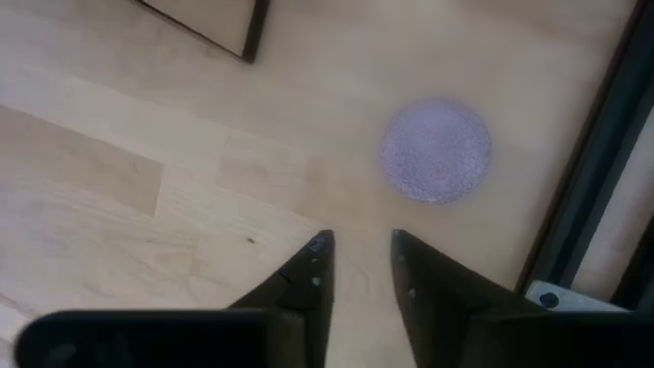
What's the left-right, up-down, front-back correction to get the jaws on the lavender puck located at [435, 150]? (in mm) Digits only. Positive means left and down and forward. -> [-50, -9, 86]
